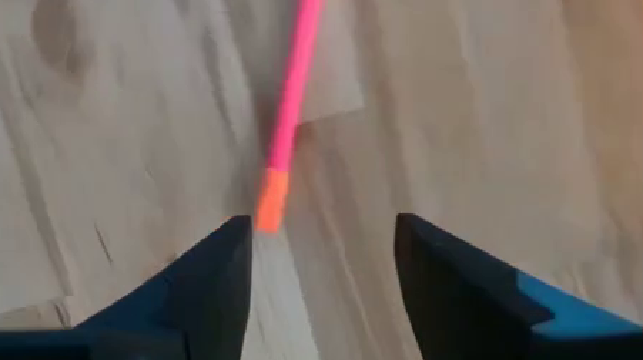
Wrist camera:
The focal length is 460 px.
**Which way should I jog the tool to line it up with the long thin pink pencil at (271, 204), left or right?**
left

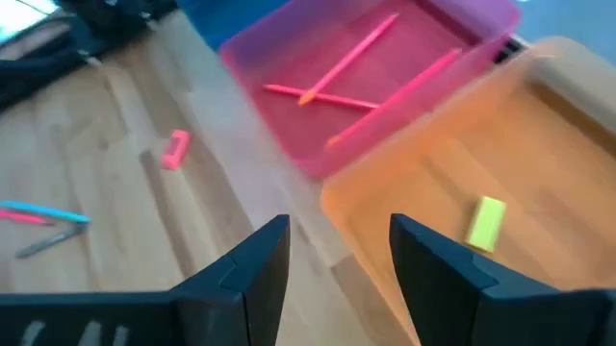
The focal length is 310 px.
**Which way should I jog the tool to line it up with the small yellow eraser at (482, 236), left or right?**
right

